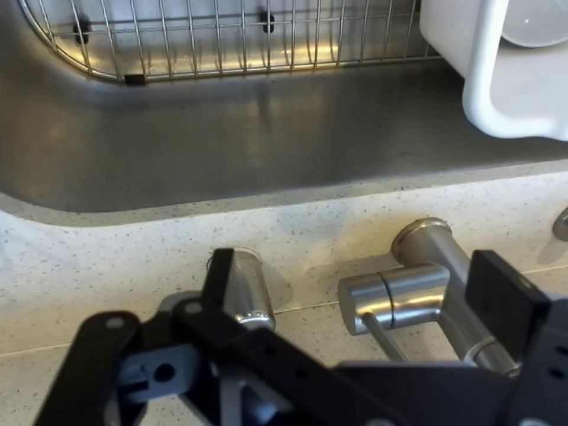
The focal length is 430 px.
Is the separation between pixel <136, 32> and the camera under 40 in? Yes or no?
yes
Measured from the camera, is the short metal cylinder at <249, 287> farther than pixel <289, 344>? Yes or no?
yes
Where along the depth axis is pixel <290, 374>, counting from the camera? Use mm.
84 mm
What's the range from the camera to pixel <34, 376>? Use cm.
35.3 cm
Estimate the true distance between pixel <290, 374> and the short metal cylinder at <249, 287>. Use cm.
24.4 cm
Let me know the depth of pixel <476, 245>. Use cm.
41.5 cm
